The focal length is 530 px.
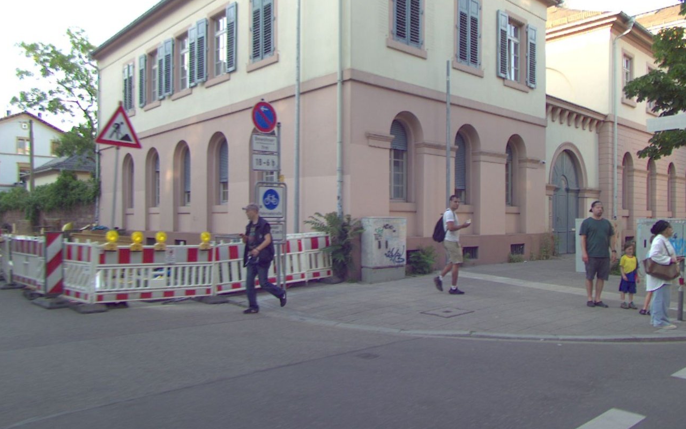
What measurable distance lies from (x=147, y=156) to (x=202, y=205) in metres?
4.95

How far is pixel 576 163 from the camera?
21159 millimetres

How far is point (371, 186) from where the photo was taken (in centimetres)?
1239

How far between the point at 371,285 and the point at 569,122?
12941 mm

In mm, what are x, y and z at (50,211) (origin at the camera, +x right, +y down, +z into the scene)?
(-16877, -169, 30461)

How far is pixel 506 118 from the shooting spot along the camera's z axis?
53.6 feet

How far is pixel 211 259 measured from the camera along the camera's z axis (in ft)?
32.3

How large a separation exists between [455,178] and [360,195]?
3716 mm

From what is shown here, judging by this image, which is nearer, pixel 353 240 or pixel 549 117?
pixel 353 240

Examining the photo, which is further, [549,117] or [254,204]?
[549,117]

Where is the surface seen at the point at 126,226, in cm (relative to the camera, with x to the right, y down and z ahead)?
(-918, 49, 2236)

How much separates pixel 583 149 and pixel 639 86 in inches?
287

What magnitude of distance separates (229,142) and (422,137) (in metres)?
5.80

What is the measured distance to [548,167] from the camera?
19.1 metres

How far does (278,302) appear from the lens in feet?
31.3

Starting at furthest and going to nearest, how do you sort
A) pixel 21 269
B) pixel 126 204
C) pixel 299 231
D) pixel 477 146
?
pixel 126 204
pixel 477 146
pixel 299 231
pixel 21 269

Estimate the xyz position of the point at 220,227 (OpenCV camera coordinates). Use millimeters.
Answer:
(-3855, 386, 16623)

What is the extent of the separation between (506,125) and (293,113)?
6.91 m

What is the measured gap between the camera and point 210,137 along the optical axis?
16689 mm

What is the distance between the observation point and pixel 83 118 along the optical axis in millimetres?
32267

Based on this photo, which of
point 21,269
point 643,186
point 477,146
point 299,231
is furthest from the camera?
point 643,186

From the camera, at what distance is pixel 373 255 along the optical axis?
11.8 meters

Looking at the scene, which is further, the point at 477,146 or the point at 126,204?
the point at 126,204
